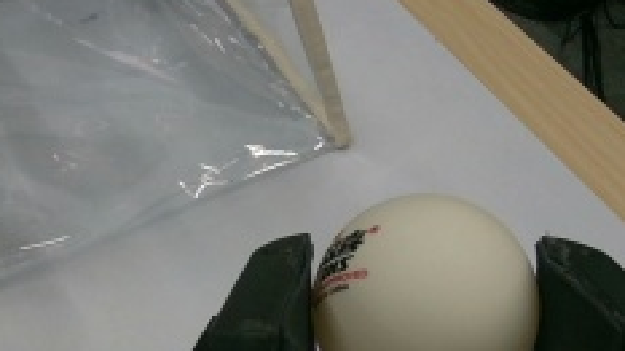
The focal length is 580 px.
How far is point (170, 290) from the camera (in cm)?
27.8
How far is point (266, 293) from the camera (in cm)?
8.2
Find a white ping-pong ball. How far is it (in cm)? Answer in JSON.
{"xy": [427, 298], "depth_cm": 8.1}
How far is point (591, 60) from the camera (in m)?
1.473
